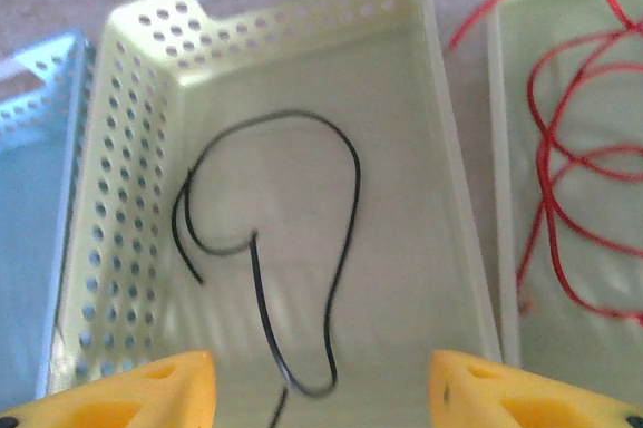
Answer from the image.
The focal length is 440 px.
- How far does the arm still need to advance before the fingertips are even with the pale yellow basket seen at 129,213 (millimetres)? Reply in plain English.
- The along-axis distance from the fingertips to the pale yellow basket seen at 129,213 works out to 183 mm.
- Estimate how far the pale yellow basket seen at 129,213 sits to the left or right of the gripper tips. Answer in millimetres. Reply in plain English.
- The left/right displacement of the pale yellow basket seen at 129,213 relative to the tool tip is 121 mm left.
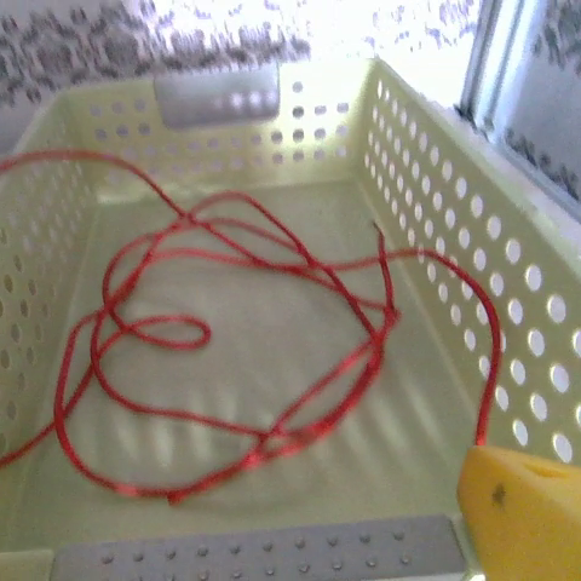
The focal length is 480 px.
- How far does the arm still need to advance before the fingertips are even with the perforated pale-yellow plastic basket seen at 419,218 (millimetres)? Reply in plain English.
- The along-axis distance from the fingertips to the perforated pale-yellow plastic basket seen at 419,218 works out to 171 mm.
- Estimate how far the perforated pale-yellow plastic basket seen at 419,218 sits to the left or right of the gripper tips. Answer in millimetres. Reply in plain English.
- The left/right displacement of the perforated pale-yellow plastic basket seen at 419,218 relative to the tool tip is 101 mm right.
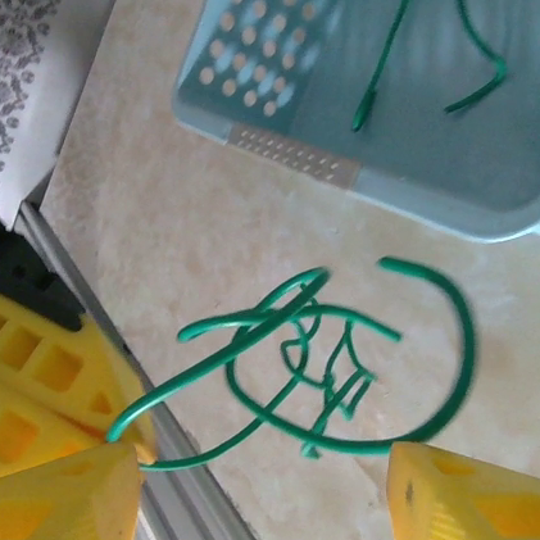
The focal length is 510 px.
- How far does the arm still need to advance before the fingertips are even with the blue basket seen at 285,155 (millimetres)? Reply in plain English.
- The along-axis distance from the fingertips to the blue basket seen at 285,155 works out to 131 mm.
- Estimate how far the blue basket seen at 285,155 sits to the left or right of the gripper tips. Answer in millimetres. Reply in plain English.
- The left/right displacement of the blue basket seen at 285,155 relative to the tool tip is 10 mm right.
